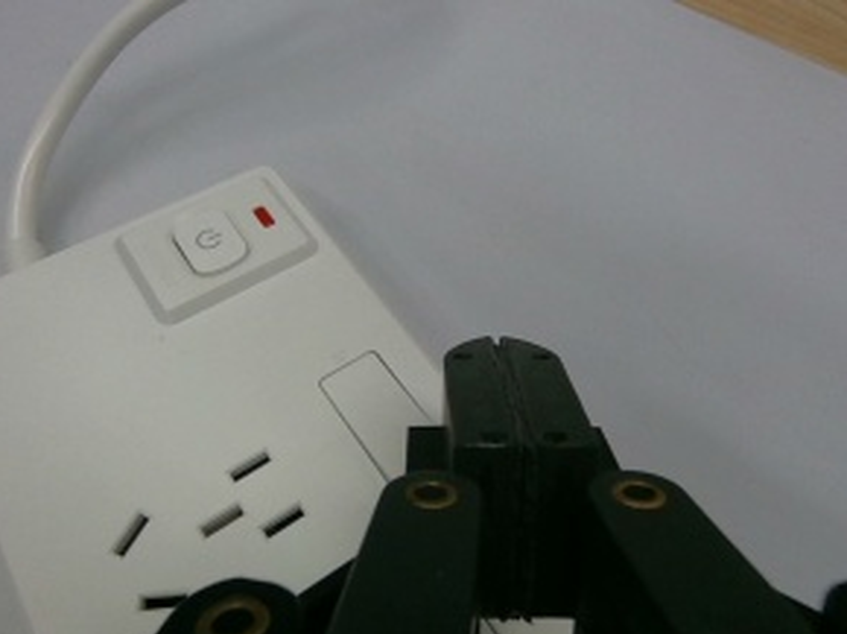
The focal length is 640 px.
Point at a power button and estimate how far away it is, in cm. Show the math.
Pixel: (208, 246)
Opposite edges: (183, 256), (229, 225)
Apparent size = sqrt((229 - 183)^2 + (256 - 225)^2) = 55 px
Physical size ≈ 1.2 cm
Depth = focal length * physical size / apparent size = 640 * 1.2 / 55 = 14.0 cm
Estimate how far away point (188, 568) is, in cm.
10.9
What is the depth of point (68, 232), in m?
0.174
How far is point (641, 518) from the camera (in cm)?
6.7
